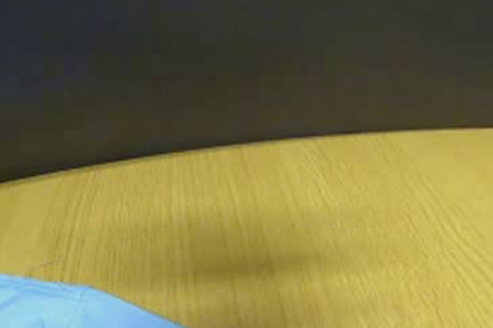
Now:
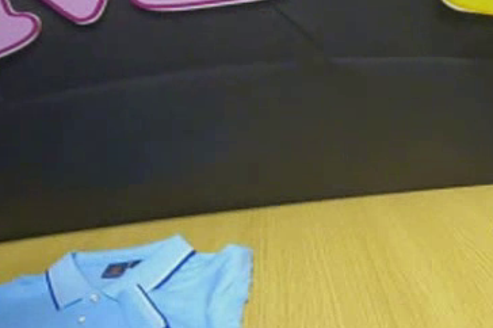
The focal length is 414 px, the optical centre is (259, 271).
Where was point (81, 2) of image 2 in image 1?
out of view
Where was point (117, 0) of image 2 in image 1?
out of view
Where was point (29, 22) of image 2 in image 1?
out of view
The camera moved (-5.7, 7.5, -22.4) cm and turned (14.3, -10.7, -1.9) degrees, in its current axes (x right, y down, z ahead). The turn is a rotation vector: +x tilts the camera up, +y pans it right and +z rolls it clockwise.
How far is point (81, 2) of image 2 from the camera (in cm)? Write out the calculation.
Match in image 1: out of view, so can't triangulate
Estimated depth ~ 28.4 cm
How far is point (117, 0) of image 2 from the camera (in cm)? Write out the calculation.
Match in image 1: out of view, so can't triangulate
Estimated depth ~ 29.6 cm
